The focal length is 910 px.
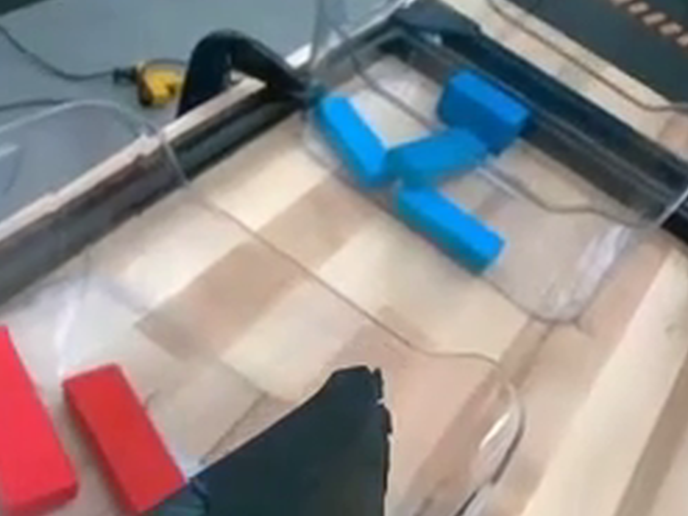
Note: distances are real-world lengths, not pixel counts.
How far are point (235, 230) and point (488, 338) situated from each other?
6.47 inches

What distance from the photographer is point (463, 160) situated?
628 mm

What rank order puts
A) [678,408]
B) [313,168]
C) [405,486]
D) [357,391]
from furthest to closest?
[313,168] > [678,408] > [405,486] > [357,391]

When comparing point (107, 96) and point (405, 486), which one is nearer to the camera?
point (405, 486)

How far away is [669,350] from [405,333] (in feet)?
0.612

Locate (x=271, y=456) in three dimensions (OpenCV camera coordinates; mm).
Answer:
(-6, 18, 83)

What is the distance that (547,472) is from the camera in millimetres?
486

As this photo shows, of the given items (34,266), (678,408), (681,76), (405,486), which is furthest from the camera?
(681,76)

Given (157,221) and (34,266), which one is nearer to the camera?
(34,266)

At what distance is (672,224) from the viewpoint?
66.2cm

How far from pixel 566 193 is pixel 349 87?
179 millimetres

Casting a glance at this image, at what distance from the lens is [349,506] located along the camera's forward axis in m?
0.087

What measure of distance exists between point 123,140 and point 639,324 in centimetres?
34.1

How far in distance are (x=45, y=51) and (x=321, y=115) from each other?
1489 millimetres

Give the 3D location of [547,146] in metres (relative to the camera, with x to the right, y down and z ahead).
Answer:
(0.160, -0.087, 0.693)

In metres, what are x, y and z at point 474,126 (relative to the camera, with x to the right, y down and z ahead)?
(0.099, -0.097, 0.666)

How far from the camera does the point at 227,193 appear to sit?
22.51 inches

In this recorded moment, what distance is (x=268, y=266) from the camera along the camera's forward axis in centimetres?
54.1

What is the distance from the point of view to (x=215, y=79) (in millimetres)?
636

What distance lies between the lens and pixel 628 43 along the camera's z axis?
8.405 ft

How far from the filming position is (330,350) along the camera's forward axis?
1.670 ft

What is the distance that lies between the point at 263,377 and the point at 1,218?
150 millimetres

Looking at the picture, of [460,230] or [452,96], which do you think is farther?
[452,96]
